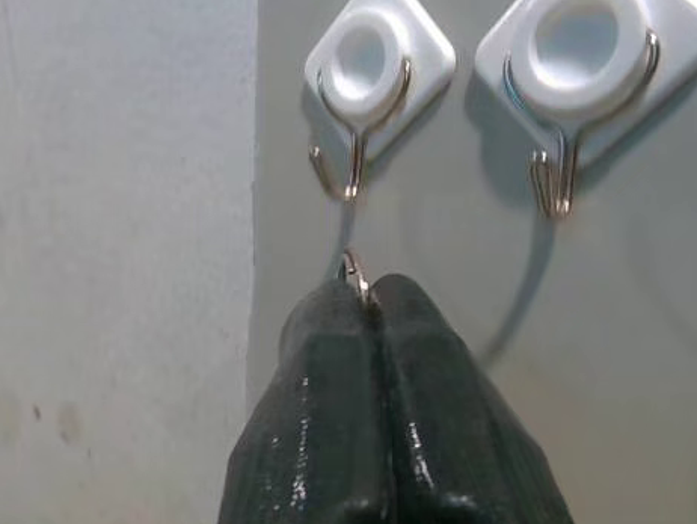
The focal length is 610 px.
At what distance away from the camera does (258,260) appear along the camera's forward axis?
8.47 inches

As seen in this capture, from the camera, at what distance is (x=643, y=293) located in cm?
13.5

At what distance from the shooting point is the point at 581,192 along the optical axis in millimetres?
143

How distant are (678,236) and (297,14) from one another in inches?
5.07

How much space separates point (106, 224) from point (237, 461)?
9.56 inches

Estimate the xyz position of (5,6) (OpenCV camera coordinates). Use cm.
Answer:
(-18.6, -13.9, 32.1)

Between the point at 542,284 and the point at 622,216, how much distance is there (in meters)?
0.023

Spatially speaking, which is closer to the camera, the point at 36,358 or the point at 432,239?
the point at 432,239

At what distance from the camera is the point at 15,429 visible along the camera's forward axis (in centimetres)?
35.8

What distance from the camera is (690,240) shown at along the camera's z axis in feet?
0.426

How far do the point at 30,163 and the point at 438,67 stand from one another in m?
0.252

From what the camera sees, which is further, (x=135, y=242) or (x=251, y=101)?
(x=135, y=242)

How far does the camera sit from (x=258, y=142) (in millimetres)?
212

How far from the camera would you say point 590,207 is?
0.141 meters

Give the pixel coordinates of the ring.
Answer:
(353, 272)

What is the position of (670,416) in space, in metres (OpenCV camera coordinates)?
(0.069, 0.033, 0.132)

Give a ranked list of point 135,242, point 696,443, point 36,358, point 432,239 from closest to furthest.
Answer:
point 696,443, point 432,239, point 135,242, point 36,358

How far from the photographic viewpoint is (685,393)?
0.130m
